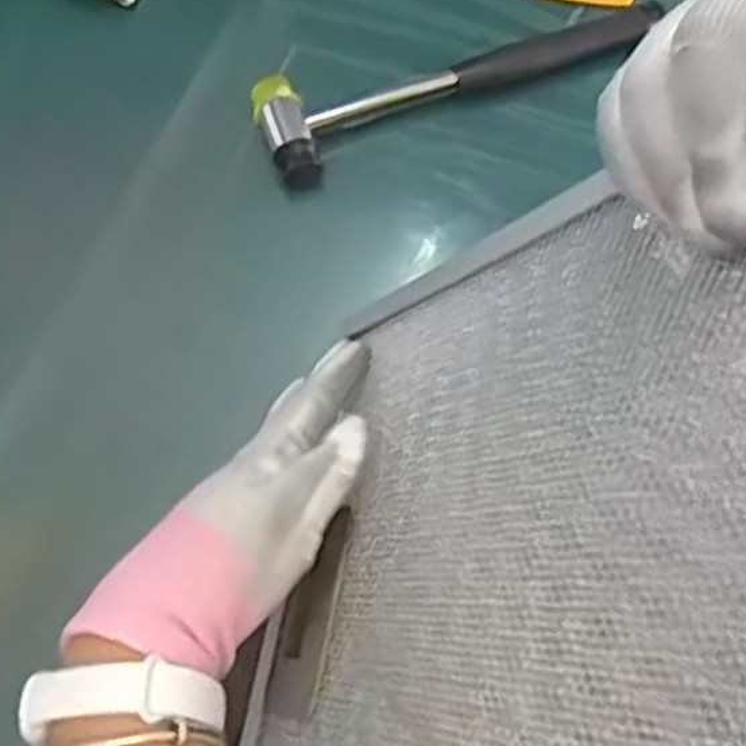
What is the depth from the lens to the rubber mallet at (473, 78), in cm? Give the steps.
Opposite edges: (274, 170), (654, 1)
Physical span parallel to the image plane ≈ 23.8 cm
Apparent span = sqrt((654 - 274)^2 + (170 - 1)^2) = 416 px
Focal length ≈ 980 px
Distance = focal length * physical span / apparent span = 980 * 23.8 / 416 = 56.1 cm
